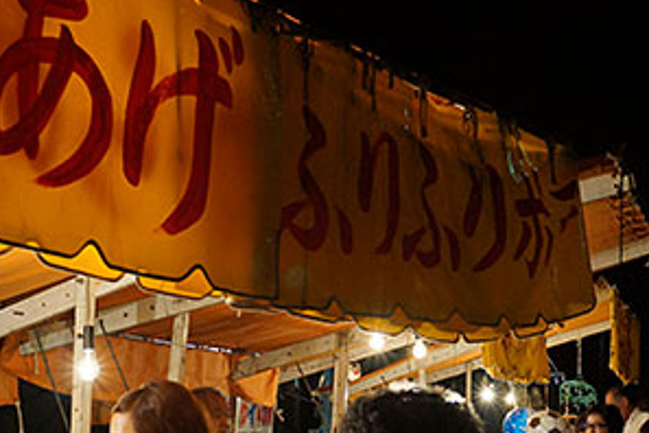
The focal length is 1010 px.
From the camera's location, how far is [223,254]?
3.01m

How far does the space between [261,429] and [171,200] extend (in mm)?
8210

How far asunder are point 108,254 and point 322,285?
923mm

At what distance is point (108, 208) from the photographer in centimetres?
267

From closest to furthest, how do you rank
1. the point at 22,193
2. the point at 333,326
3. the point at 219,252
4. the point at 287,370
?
the point at 22,193 < the point at 219,252 < the point at 333,326 < the point at 287,370

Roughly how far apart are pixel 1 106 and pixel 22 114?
6 cm

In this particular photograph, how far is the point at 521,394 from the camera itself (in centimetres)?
1878

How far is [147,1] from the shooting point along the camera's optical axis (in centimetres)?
291

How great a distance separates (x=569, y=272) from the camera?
492cm

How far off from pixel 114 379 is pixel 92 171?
637cm

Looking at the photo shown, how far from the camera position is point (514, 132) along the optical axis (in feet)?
15.7

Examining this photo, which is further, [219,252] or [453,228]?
[453,228]

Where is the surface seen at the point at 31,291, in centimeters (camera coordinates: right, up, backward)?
(-196, -51, -680)

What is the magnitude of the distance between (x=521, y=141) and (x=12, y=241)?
3.00 metres

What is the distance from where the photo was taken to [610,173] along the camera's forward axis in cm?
707

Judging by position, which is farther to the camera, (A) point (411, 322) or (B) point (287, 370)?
(B) point (287, 370)

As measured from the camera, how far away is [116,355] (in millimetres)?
8701

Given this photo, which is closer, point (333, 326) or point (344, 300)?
point (344, 300)

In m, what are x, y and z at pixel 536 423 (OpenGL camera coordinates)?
(2.48, -2.42, -11.68)

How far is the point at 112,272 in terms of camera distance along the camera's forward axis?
2838 mm

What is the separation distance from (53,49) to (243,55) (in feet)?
2.66

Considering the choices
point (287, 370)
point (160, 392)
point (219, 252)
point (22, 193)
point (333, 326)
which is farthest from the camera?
point (287, 370)

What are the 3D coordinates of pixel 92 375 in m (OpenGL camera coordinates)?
(-1.41, -0.96, -6.10)
